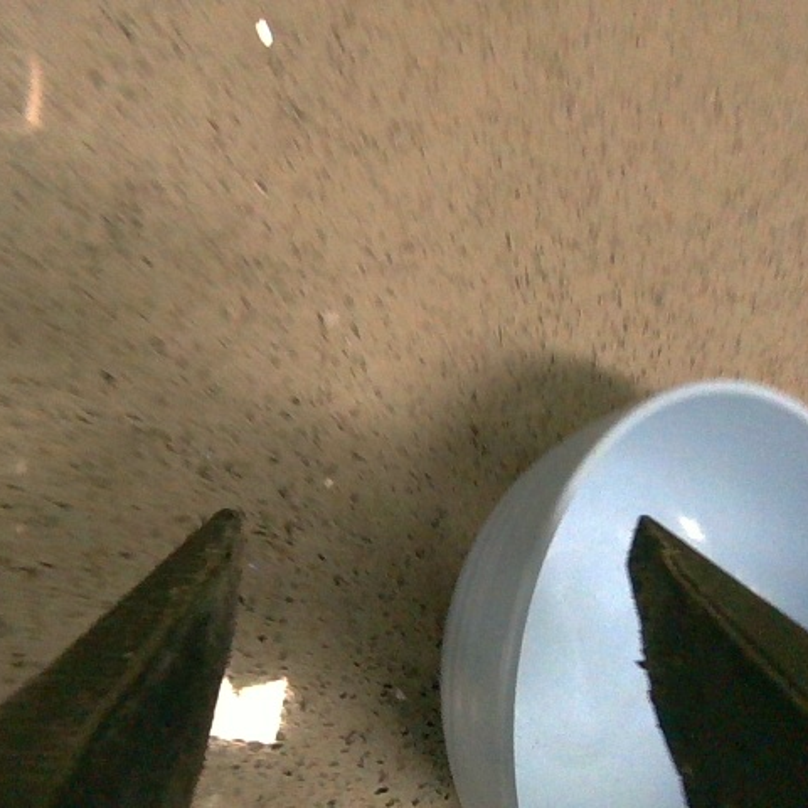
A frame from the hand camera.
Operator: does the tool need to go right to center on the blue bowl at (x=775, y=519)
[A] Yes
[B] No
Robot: [A]
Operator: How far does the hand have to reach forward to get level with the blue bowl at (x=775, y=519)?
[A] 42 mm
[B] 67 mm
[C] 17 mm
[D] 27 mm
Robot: [B]
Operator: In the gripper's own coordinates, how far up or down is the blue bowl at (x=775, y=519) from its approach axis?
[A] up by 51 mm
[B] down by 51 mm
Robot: [B]
